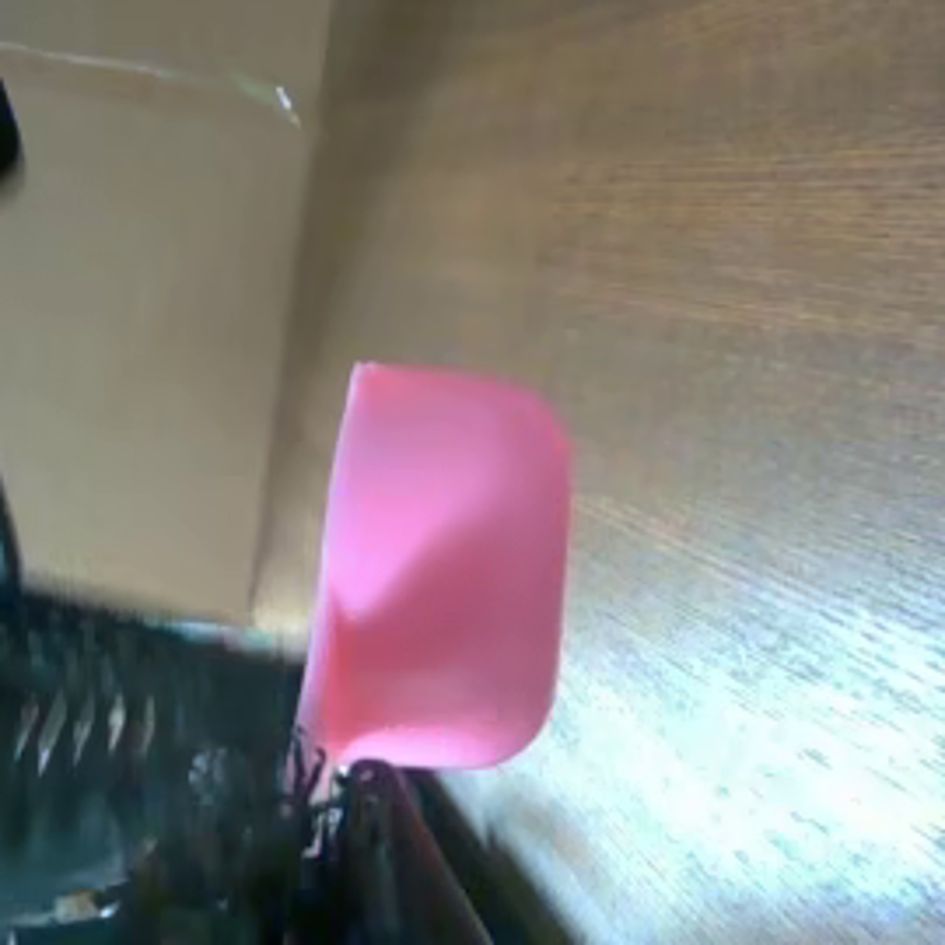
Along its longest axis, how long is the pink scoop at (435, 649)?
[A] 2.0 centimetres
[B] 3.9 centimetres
[B] 3.9 centimetres
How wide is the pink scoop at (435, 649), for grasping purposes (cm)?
2.3 centimetres
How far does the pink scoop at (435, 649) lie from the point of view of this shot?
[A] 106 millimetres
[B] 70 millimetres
[A] 106 millimetres
